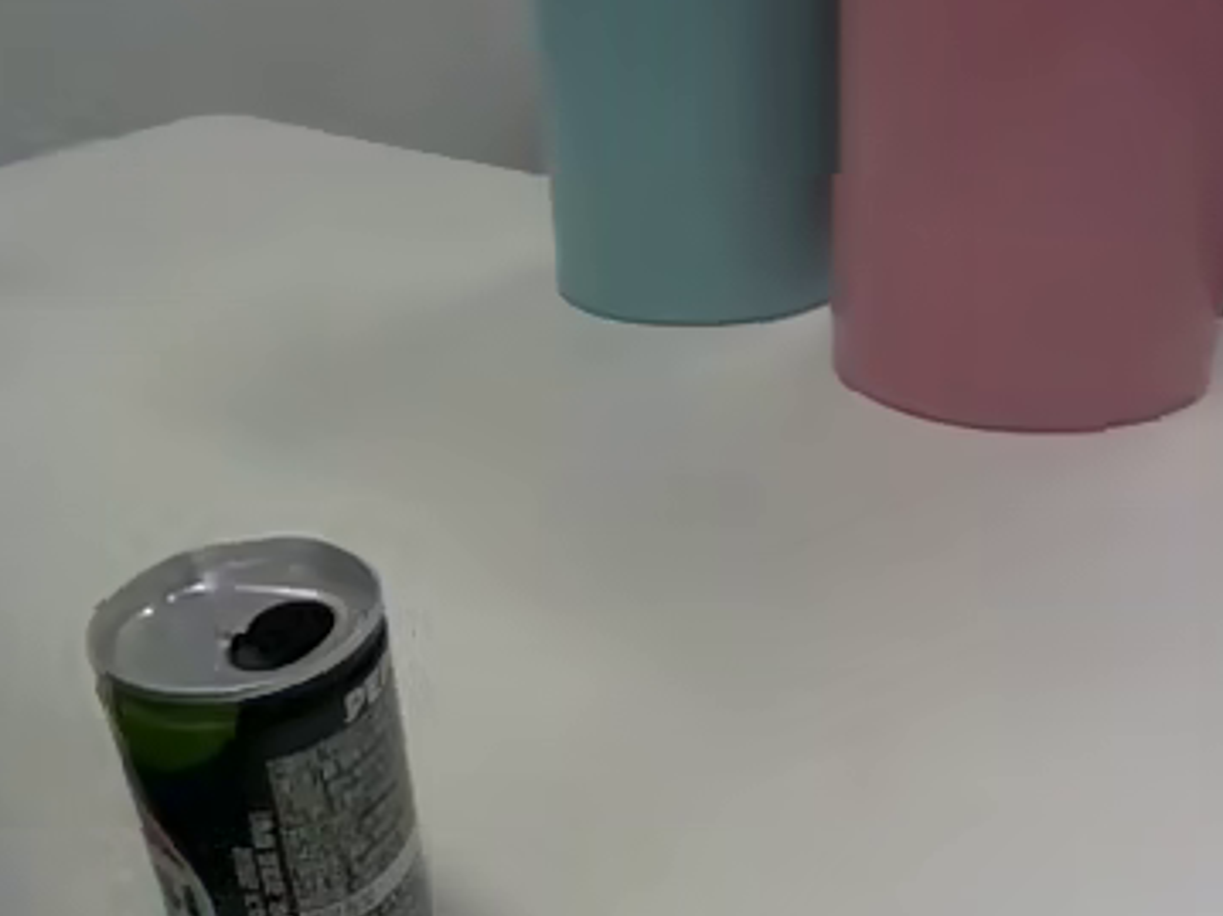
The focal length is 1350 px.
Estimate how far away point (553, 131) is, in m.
0.623
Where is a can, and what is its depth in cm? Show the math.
Location: (281, 822)
Edges: (146, 843), (415, 799)
Span in pixels = √((415 − 146)² + (843 − 799)²) = 273 px
Real span ≈ 5.0 cm
Depth = focal length × real span / span in pixels = 1350 × 5.0 / 273 = 24.7 cm
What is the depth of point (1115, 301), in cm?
46.7
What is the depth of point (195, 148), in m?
1.040
